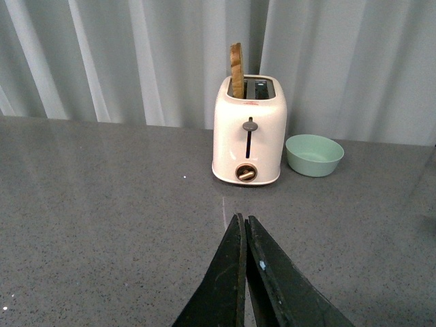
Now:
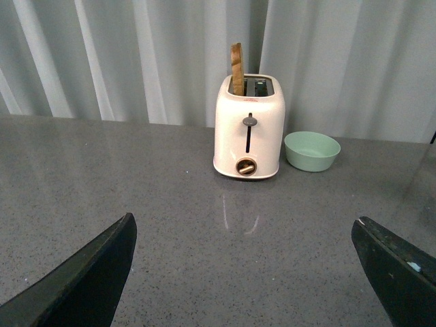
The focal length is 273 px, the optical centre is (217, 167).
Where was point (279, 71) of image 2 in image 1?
[280, 72]
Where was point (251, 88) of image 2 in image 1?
[251, 89]
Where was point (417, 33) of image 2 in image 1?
[424, 32]
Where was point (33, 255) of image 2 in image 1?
[21, 268]
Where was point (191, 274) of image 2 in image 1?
[188, 290]
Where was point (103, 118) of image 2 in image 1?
[98, 120]
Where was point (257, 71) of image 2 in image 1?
[258, 72]
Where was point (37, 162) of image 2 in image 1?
[29, 166]
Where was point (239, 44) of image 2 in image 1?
[239, 44]
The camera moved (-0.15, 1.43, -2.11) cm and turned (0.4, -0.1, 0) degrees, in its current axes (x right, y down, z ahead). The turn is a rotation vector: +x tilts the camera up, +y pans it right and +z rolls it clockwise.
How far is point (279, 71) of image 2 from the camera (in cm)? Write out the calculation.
Match in image 1: (280, 72)
Lens distortion: small
With the camera's turn undone = (280, 72) rotated by (-0.4, 0.1, 0) degrees = (280, 74)
Disparity in y = 74 - 71 = 3 px, too small to triangulate
Depth ~ 66.7 cm
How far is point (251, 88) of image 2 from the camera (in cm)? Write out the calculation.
Match in image 1: (251, 89)
Lens distortion: small
With the camera's turn undone = (251, 89) rotated by (-0.4, 0.1, 0) degrees = (251, 91)
Disparity in y = 91 - 88 = 3 px, too small to triangulate
Depth ~ 56.0 cm
